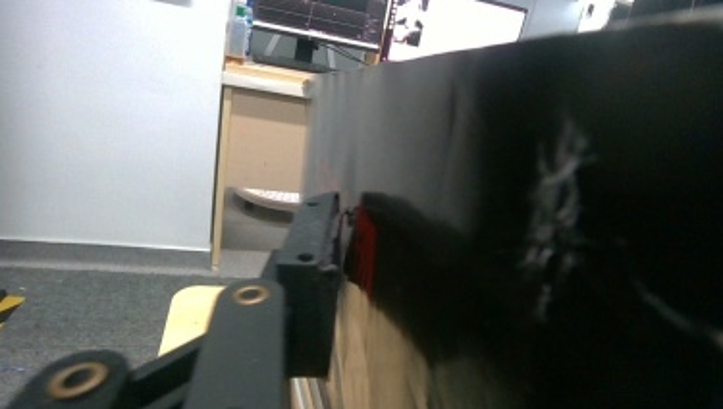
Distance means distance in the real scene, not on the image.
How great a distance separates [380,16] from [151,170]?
42.67 inches

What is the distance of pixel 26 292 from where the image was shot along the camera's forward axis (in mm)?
1241

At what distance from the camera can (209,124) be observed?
4.422 ft

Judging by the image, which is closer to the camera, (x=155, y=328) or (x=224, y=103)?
(x=155, y=328)

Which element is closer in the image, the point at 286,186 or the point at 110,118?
the point at 110,118

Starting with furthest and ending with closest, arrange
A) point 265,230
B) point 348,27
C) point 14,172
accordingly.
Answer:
1. point 265,230
2. point 348,27
3. point 14,172

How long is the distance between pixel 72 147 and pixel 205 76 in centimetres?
46.6

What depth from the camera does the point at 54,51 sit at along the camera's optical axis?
1168mm

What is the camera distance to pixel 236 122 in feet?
4.510

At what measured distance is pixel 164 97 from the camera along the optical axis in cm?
128.4

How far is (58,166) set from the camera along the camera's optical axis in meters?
1.289

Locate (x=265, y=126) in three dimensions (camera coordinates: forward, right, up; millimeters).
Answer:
(1401, -324, 263)

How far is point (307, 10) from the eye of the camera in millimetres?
1649

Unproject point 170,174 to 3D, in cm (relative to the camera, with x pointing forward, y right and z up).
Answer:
(138.1, -63.5, 10.0)

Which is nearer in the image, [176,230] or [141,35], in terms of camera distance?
[141,35]

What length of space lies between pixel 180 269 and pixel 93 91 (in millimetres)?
644

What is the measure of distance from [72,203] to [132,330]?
494 mm

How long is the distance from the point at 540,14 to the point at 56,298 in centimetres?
213.9

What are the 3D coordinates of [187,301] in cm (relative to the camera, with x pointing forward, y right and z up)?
(41.6, -17.3, -9.7)

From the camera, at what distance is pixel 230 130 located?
1.371 metres

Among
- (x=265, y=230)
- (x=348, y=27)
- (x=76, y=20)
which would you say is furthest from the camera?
(x=265, y=230)

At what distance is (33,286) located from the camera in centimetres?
126.4

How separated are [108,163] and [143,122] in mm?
177
